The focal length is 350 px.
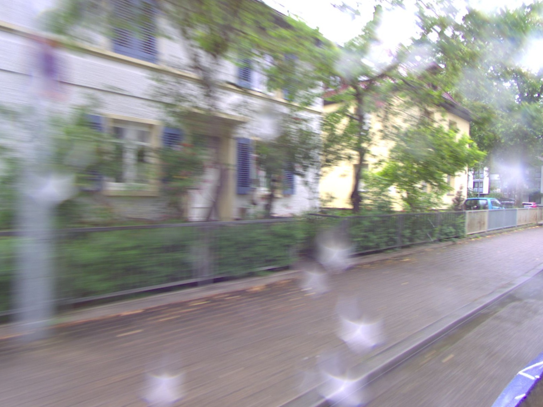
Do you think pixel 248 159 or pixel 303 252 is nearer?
pixel 303 252

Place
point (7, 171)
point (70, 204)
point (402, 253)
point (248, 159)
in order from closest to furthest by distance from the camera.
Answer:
1. point (7, 171)
2. point (70, 204)
3. point (402, 253)
4. point (248, 159)

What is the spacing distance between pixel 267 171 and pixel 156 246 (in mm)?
5531

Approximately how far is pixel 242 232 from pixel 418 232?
6.11m

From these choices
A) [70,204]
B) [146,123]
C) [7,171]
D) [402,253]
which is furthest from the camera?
[402,253]

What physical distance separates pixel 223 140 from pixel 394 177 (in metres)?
5.59

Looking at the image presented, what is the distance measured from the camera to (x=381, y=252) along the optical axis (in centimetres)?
837

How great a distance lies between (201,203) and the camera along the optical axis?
31.6ft

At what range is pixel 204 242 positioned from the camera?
16.2ft

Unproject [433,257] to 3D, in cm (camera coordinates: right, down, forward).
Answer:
(379, 123, 843)

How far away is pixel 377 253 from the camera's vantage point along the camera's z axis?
8.26m

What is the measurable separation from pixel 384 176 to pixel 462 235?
10.5 feet

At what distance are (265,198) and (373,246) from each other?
3441 millimetres

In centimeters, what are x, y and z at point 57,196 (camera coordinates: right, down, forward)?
(-391, -13, 614)

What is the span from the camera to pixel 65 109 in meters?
6.91

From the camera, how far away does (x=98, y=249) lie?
4.16m

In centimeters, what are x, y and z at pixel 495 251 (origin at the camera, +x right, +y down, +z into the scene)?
(606, 125, 987)

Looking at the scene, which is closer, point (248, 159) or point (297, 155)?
point (297, 155)

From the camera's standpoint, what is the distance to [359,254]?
8090 mm

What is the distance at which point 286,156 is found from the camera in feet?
26.4

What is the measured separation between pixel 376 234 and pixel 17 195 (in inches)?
283

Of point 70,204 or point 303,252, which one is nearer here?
point 70,204

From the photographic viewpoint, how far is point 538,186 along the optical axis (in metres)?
61.4
